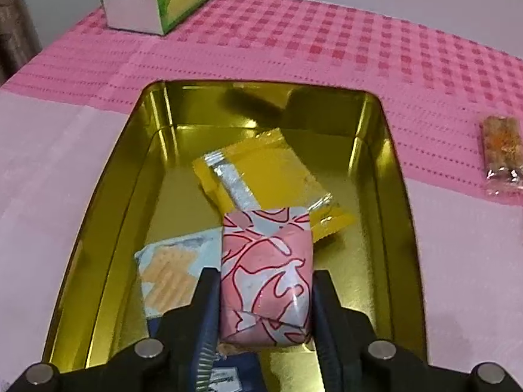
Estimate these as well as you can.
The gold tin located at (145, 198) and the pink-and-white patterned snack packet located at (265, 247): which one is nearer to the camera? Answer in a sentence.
The closer one is the pink-and-white patterned snack packet.
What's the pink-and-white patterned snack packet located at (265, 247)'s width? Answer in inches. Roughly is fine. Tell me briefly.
Around 1 in across.
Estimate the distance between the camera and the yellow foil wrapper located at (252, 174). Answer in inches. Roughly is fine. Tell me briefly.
Roughly 9 in.
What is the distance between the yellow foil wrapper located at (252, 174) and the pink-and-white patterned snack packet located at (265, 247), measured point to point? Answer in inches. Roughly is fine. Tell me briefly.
About 5 in, straight-line.
